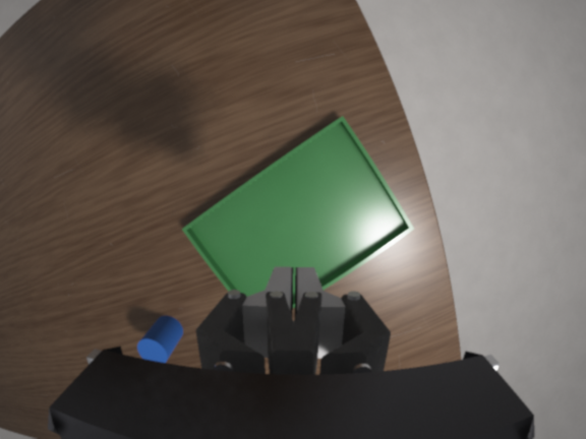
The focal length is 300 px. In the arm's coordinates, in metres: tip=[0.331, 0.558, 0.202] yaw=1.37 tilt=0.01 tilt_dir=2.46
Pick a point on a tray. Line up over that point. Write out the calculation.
Tray: at (302, 215)
Going straight down, the gripper lands at: (294, 216)
Error right in the image ≈ 0.008 m
Error up in the image ≈ 0.001 m
Image right, in the arm's axes = (cos(yaw), sin(yaw)) = (cos(1.37), sin(1.37)) = (0.199, 0.980)
Image up, in the arm's axes = (-sin(yaw), cos(yaw)) = (-0.980, 0.199)
Move = error right × image right + error up × image up = 0.008 × (0.199, 0.980) + 0.001 × (-0.980, 0.199) = (0.001, 0.008) m
New position = tip + move = (0.331, 0.558) + (0.001, 0.008) = (0.332, 0.566) m
Distance to move = √(0.001² + 0.008²) = 0.008 m
Lined up already (within 0.02 m)? 0.008 < 0.02, so yes
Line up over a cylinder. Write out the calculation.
Cylinder: at (161, 339)
Going straight down, the gripper lands at: (294, 216)
Error right in the image ≈ -0.146 m
Error up in the image ≈ -0.136 m
Image right, in the arm's axes = (cos(yaw), sin(yaw)) = (cos(1.37), sin(1.37)) = (0.199, 0.980)
Image up, in the arm's axes = (-sin(yaw), cos(yaw)) = (-0.980, 0.199)
Move = error right × image right + error up × image up = -0.146 × (0.199, 0.980) + (-0.136) × (-0.980, 0.199) = (0.104, -0.170) m
New position = tip + move = (0.331, 0.558) + (0.104, -0.170) = (0.435, 0.388) m
Distance to move = √(0.104² + (-0.170)²) = 0.199 m
Lined up already (within 0.02 m)? 0.199 ≥ 0.02, so no
